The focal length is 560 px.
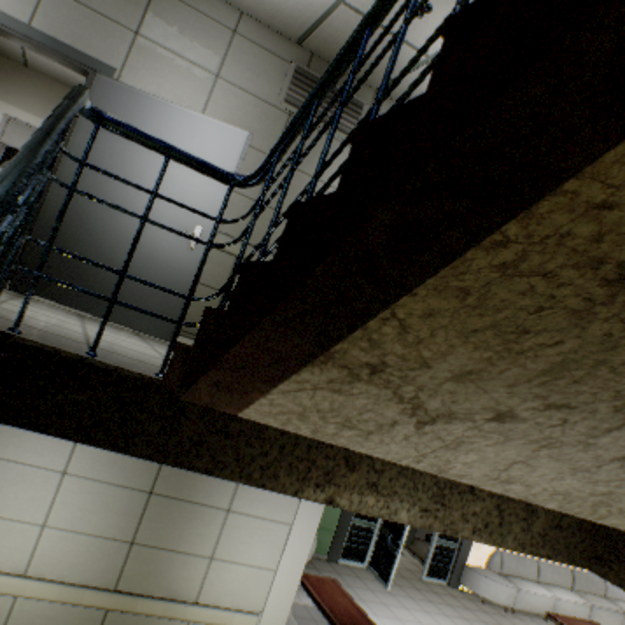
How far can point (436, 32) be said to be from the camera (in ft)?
4.61

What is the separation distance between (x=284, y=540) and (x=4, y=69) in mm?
8484

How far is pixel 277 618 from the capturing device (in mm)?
5952

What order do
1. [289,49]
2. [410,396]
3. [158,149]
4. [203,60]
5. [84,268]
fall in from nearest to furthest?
[410,396] → [158,149] → [84,268] → [203,60] → [289,49]

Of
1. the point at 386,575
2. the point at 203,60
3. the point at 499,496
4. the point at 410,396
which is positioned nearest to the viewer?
the point at 410,396

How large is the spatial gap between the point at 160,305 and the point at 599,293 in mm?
4062

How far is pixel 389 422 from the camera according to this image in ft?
6.75

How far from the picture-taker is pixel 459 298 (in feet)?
4.51

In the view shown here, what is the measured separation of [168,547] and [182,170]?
11.8 feet

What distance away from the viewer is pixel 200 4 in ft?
17.2

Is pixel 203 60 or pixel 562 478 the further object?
pixel 203 60

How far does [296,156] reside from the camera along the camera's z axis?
2118 mm

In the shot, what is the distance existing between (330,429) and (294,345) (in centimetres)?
65

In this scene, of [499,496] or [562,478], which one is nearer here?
[562,478]

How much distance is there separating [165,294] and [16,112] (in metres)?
6.35

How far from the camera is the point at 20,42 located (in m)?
4.77

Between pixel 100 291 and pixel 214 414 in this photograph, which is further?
pixel 100 291

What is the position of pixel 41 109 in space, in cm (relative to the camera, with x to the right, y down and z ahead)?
(-457, -342, 916)

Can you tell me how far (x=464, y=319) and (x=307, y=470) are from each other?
4.37 ft

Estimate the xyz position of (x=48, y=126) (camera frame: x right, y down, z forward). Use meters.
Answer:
(-0.79, -0.55, 1.62)

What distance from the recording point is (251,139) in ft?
16.7

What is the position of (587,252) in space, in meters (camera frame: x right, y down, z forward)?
(0.58, -0.13, 1.20)

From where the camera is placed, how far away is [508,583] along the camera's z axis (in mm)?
12840
